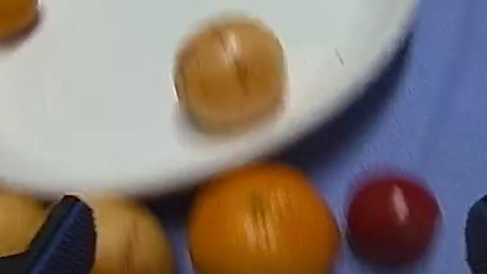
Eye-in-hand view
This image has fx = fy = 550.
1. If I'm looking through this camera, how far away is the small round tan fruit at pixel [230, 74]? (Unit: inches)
8 in
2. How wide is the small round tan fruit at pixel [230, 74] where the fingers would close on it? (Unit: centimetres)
4 cm
